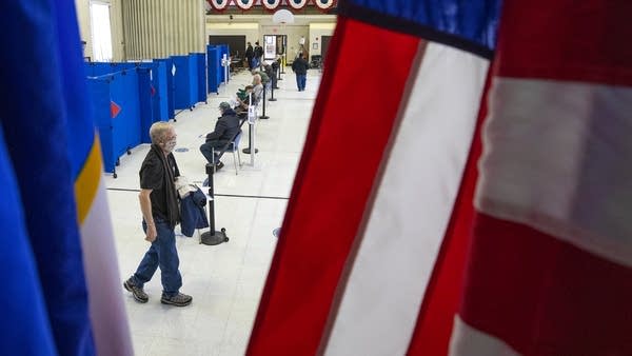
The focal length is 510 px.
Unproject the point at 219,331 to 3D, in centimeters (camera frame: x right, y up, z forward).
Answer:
(-81, -128, 425)

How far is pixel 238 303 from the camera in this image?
15.3 ft

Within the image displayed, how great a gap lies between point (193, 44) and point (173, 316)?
54.6ft

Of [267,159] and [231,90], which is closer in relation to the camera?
[267,159]

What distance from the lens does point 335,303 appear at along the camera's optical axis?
987mm

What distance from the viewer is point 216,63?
18688mm

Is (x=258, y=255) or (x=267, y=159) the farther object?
(x=267, y=159)

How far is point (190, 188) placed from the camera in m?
4.67

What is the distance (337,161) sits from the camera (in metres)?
0.90

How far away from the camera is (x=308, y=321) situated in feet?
3.24

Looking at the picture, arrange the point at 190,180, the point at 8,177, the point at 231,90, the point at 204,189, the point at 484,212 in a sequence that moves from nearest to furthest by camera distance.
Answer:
1. the point at 8,177
2. the point at 484,212
3. the point at 204,189
4. the point at 190,180
5. the point at 231,90

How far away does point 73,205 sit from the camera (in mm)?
665

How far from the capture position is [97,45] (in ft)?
60.2

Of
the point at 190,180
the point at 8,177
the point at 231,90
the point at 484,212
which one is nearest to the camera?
the point at 8,177

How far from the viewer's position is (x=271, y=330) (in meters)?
0.99

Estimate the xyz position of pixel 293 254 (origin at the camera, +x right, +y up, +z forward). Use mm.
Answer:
(-42, -142, 944)

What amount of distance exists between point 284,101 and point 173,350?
44.0 ft

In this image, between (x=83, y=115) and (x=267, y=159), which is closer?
(x=83, y=115)

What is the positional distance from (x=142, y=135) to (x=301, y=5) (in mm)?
19519

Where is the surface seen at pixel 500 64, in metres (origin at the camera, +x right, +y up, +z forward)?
(0.22, 0.14, 0.61)

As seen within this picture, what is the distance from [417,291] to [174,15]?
20240 mm

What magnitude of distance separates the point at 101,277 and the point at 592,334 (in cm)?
75

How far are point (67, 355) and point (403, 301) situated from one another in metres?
0.61
